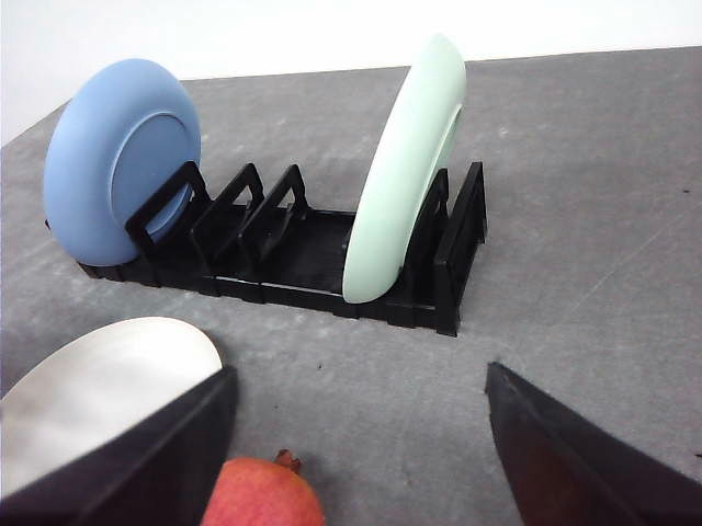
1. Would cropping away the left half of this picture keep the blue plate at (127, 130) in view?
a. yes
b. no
b
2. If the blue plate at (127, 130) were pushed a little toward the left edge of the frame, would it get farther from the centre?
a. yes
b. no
a
